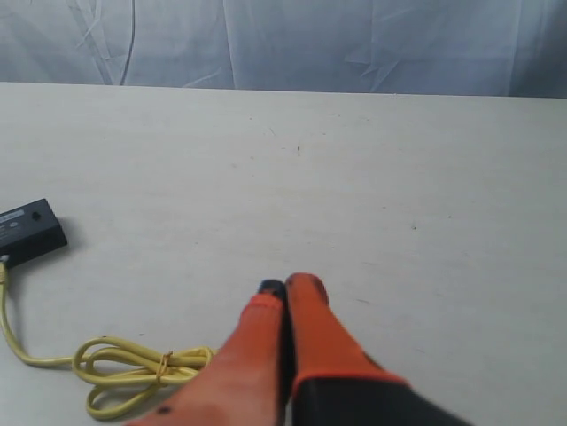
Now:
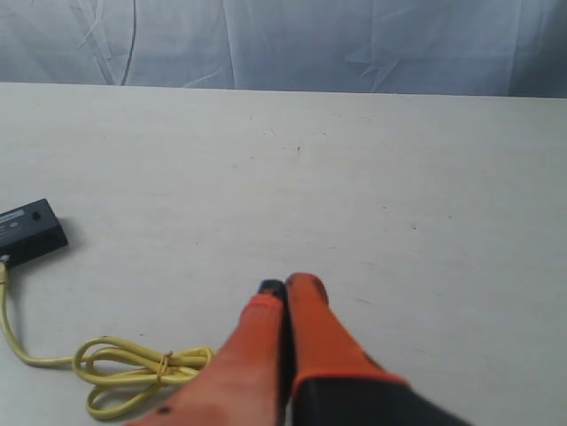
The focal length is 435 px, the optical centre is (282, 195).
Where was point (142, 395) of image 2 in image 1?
[141, 395]
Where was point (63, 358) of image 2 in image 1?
[62, 358]
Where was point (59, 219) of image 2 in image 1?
[59, 219]
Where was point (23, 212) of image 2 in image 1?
[23, 212]
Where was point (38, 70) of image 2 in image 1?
[37, 70]
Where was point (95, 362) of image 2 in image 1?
[94, 362]
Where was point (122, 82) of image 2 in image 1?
[121, 83]
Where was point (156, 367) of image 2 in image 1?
[156, 367]
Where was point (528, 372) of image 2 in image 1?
[528, 372]
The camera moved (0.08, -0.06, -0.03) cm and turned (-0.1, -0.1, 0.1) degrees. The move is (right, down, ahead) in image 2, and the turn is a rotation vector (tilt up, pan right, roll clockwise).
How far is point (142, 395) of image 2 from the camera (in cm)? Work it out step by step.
Same point in image 1: (141, 395)
Lens distortion: small
Corrected for the turn = (141, 395) rotated by (0.1, 0.1, -0.1) degrees = (142, 394)
Shift in y = 394 - 395 = -1 px, too small to triangulate
Estimated depth ≈ 27.8 cm
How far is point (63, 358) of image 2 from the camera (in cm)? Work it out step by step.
Same point in image 1: (62, 358)
Lens distortion: small
Corrected for the turn = (62, 358) rotated by (0.1, 0.1, -0.1) degrees = (63, 357)
Shift in y = 357 - 358 = -1 px, too small to triangulate
Estimated depth ≈ 30.2 cm
